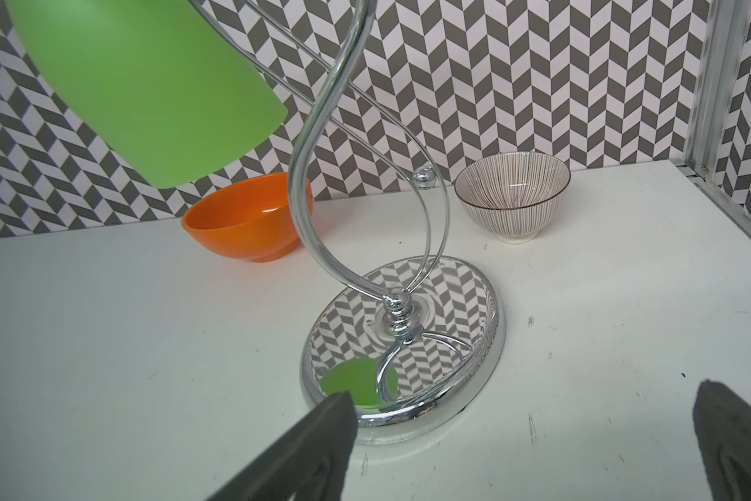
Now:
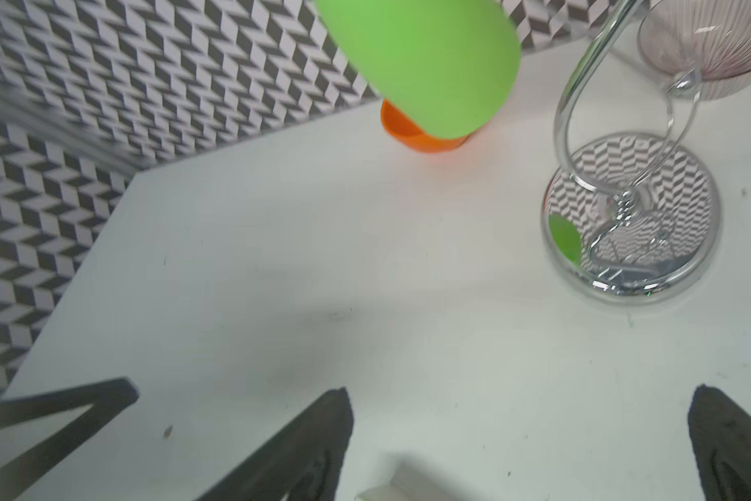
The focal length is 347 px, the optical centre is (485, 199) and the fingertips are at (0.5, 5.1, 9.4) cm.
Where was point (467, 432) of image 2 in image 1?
out of view
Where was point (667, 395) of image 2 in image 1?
out of view
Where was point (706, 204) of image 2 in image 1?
[487, 327]
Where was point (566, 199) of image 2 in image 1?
[341, 324]
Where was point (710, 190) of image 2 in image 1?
[497, 314]
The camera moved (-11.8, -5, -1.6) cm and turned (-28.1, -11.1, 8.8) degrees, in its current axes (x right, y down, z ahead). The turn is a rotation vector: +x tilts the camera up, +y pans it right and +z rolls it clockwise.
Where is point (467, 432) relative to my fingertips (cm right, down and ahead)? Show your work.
Match in image 1: out of view, so can't triangulate
Depth ≈ 25.5 cm
Right of the camera ≈ -1.4 cm
Down from the camera ≈ 16.0 cm
From the fingertips = (right, down, depth) − fingertips = (-1.4, 16.0, 25.5) − (0.5, 5.1, 9.4) = (-1.9, 10.9, 16.1) cm
Would the fingertips close on that exact spot? no
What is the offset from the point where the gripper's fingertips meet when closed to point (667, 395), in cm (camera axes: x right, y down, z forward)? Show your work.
Match in image 1: out of view, so can't triangulate
Depth ≈ 22.9 cm
Right of the camera ≈ 12.0 cm
Down from the camera ≈ 12.0 cm
From the fingertips = (right, down, depth) − fingertips = (12.0, 12.0, 22.9) − (0.5, 5.1, 9.4) = (11.5, 6.9, 13.5) cm
Would the fingertips close on that exact spot? no
